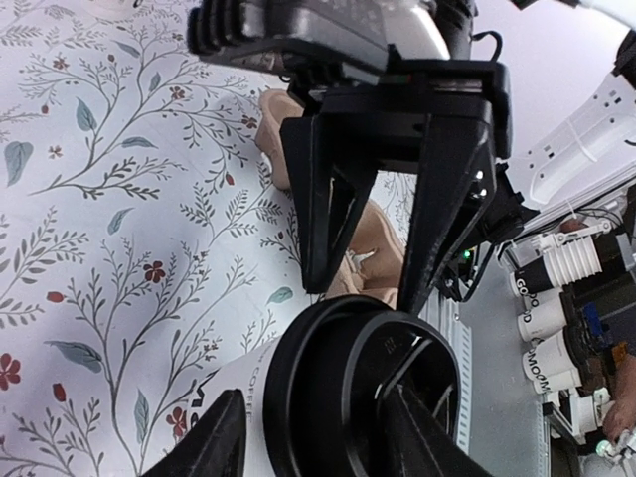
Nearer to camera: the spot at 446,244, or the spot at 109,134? the spot at 446,244
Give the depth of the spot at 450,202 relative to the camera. roughly 4.4 inches
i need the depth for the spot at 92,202 roughly 6.9 inches
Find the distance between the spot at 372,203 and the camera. roughly 12.0 inches
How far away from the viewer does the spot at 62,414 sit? roughly 4.5 inches
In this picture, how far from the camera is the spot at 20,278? roughly 5.0 inches
